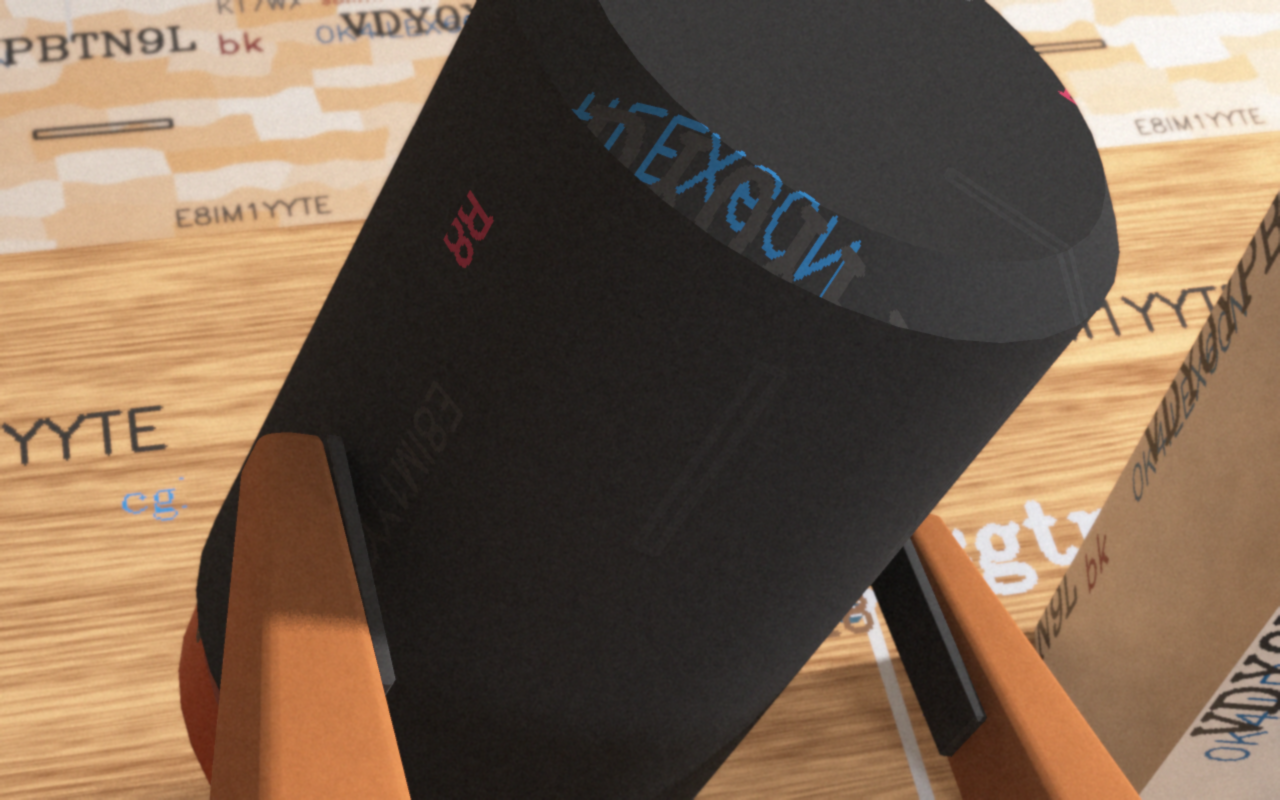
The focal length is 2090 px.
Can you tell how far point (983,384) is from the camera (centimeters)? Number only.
22.6
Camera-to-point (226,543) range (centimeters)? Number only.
28.1
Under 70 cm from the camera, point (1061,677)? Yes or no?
yes
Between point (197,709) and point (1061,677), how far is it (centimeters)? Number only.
22.7
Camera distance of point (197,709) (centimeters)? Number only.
29.3
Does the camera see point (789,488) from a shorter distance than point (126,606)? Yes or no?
yes
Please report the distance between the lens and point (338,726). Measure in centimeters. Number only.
21.4
